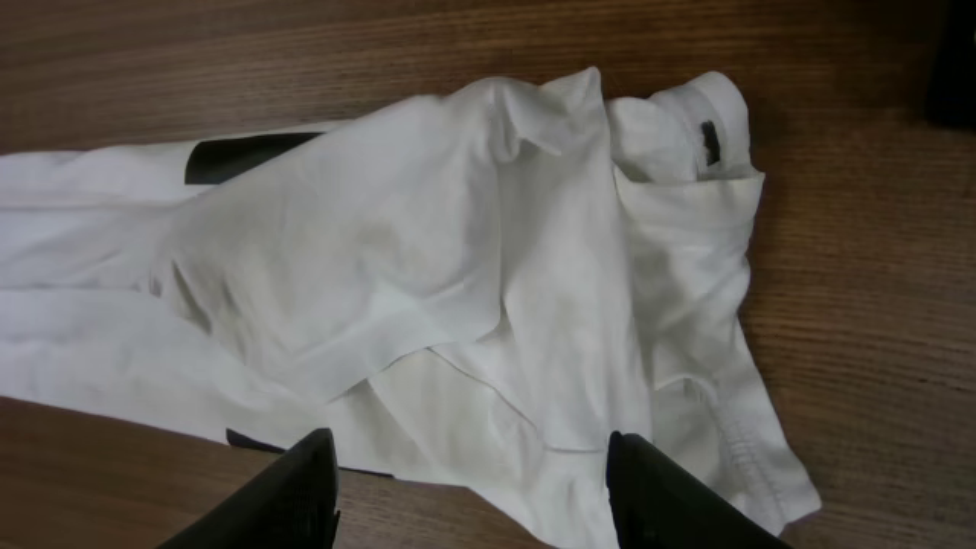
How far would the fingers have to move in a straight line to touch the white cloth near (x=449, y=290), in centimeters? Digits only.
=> 7.6
